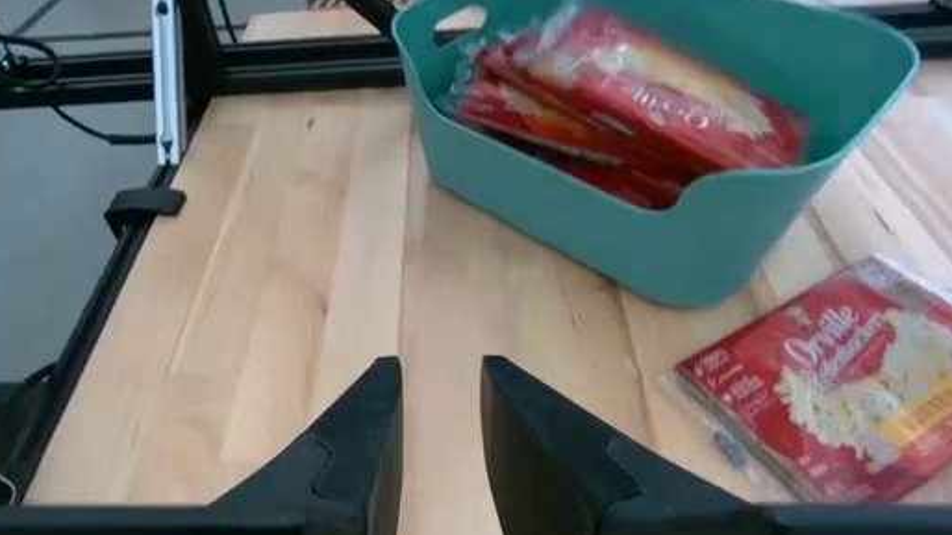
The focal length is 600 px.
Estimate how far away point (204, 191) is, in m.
0.483
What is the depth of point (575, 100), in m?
0.360
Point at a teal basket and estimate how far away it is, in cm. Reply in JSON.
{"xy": [821, 58], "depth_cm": 35.6}
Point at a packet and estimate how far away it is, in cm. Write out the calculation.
Pixel: (841, 384)
Edge pixels: (800, 296), (910, 491)
Apparent span = sqrt((910 - 800)**2 + (491 - 296)**2) = 224 px
Real span ~ 11.1 cm
Distance = focal length * real span / apparent span = 600 * 11.1 / 224 = 29.7 cm
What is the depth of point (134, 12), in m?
2.698
